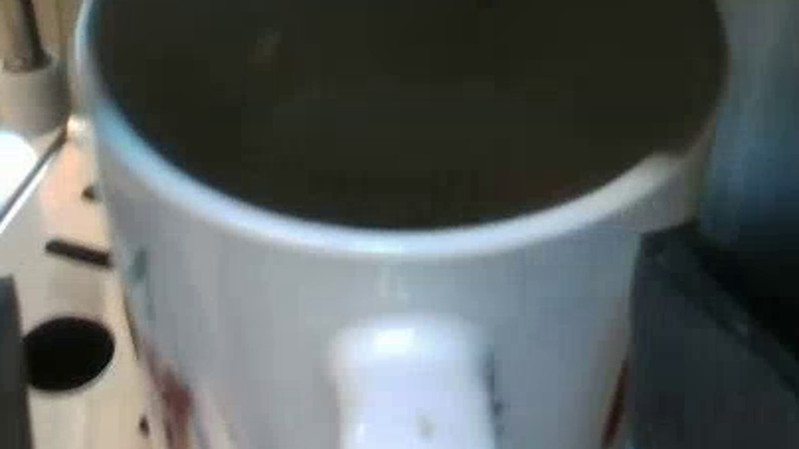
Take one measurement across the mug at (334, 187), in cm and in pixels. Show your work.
True span ≈ 6.9 cm
Edges: (101, 187), (695, 187)
Apparent span = 695 − 101 = 594 px
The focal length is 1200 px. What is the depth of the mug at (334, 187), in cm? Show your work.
Depth = focal length × true span ÷ apparent span = 1200 × 6.9 ÷ 594 = 13.9 cm
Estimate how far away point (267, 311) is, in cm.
13.4
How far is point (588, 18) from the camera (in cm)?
14.7
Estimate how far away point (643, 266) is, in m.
0.11
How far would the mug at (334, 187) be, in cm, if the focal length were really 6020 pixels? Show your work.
Depth = focal length × true span ÷ apparent span = 6020 × 6.9 ÷ 594 = 69.9 cm
